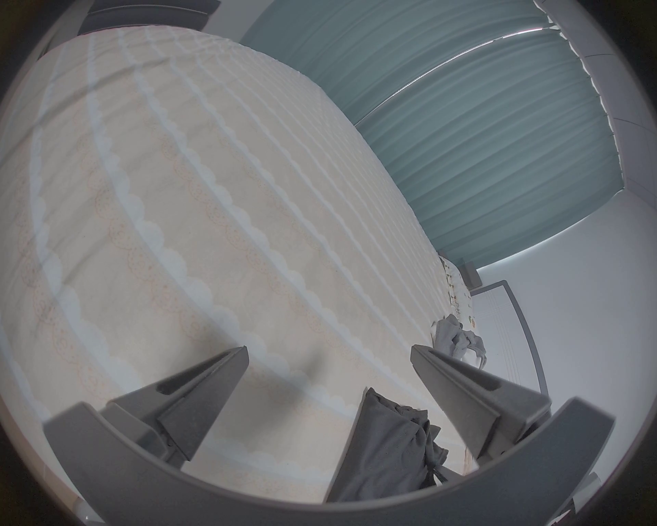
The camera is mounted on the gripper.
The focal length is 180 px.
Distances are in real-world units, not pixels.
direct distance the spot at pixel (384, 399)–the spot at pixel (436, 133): 160.2 centimeters
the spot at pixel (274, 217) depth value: 19.2 centimeters
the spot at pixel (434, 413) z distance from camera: 31.0 centimeters
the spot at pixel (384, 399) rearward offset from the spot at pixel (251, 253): 3.2 centimeters
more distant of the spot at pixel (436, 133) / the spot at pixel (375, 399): the spot at pixel (436, 133)
